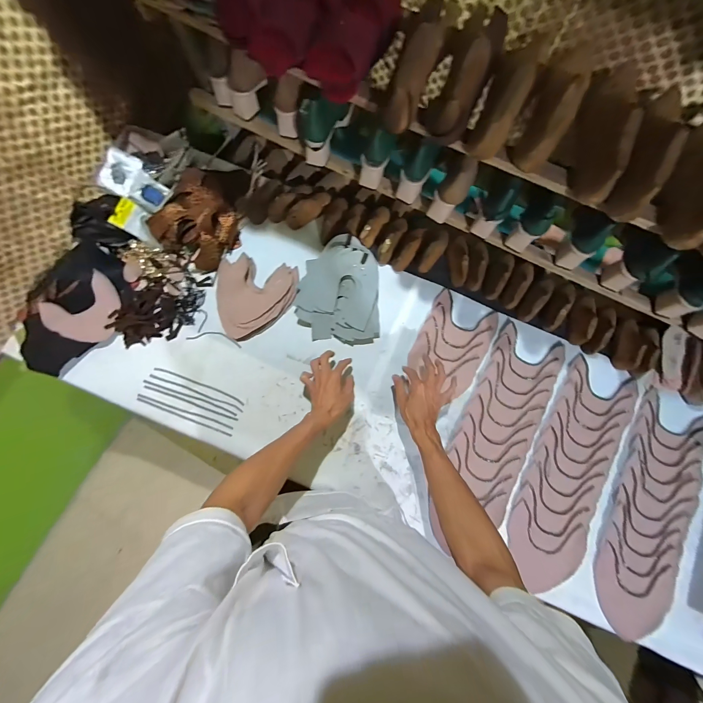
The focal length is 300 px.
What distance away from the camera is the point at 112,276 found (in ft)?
2.491

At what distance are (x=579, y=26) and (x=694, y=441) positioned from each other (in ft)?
3.024

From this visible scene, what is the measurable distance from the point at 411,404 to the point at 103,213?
0.862 meters

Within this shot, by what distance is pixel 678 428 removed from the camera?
71.8 centimetres

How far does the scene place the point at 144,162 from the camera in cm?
77.7

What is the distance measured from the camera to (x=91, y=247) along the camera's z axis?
740 mm

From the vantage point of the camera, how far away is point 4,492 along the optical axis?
1.102 m

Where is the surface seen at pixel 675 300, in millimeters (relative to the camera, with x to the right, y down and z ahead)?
(671, -106, 630)

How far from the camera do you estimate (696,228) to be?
0.460 m

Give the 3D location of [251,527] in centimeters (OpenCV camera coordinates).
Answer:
(-13.0, 22.9, 39.7)

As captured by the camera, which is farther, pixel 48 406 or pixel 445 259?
pixel 48 406

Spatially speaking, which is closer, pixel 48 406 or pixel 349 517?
pixel 349 517

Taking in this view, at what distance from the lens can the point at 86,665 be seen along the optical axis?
0.169 metres

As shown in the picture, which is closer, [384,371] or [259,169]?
[384,371]

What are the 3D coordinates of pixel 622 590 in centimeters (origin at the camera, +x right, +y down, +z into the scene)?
(58.6, 51.8, 65.9)

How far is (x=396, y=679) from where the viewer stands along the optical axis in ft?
0.594

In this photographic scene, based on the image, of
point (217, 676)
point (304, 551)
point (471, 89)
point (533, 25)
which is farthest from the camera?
point (533, 25)

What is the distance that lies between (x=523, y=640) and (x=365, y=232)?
745 mm

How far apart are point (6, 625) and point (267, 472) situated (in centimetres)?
178.6

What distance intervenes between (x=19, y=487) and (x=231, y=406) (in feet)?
3.648

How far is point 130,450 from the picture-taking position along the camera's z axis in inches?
56.69

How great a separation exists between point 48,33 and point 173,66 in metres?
0.423

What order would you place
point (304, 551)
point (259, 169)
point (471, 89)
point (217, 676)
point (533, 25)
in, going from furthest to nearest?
point (259, 169), point (533, 25), point (471, 89), point (304, 551), point (217, 676)
